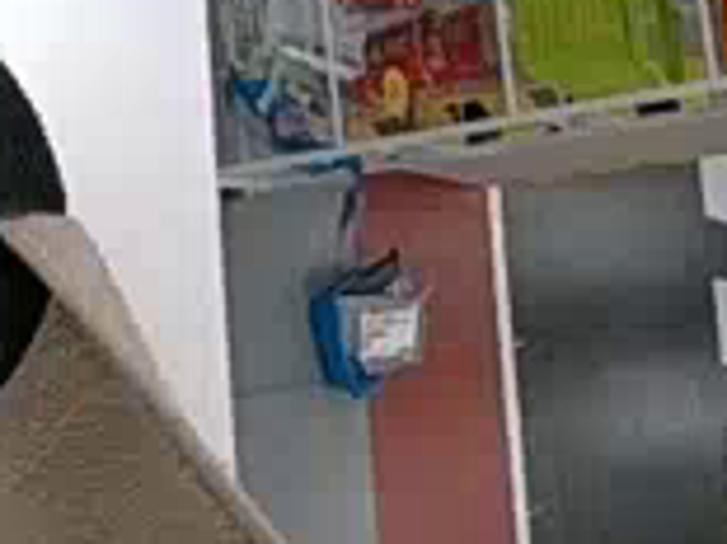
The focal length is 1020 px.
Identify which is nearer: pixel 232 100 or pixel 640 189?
pixel 232 100

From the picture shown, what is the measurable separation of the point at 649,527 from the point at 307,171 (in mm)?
3225

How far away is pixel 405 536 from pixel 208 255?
6.705ft

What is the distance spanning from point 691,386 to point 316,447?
3.769 meters

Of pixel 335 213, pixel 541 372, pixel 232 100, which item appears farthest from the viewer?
pixel 541 372

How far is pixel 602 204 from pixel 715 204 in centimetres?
276.3

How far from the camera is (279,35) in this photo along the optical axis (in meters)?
1.851

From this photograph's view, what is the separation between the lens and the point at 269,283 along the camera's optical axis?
1981mm

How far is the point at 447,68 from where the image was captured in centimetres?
153.2

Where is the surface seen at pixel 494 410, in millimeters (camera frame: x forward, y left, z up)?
(2961, -385, -399)

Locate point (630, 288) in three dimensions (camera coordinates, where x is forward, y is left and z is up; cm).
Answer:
(448.6, -119.4, -7.1)

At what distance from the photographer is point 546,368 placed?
132.88 inches

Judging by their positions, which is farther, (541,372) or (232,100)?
(541,372)

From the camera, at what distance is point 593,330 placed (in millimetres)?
3888

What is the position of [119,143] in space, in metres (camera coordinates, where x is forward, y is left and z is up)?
(0.463, 0.110, 0.059)

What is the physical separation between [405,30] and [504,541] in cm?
182.4

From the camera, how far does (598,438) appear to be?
3.817 metres

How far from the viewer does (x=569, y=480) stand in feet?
11.402

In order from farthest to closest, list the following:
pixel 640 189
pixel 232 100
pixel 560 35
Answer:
pixel 640 189, pixel 232 100, pixel 560 35

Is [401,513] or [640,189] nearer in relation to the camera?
[401,513]

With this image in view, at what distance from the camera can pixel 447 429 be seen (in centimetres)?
270.3

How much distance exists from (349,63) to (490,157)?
0.961m

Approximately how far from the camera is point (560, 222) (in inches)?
144.83
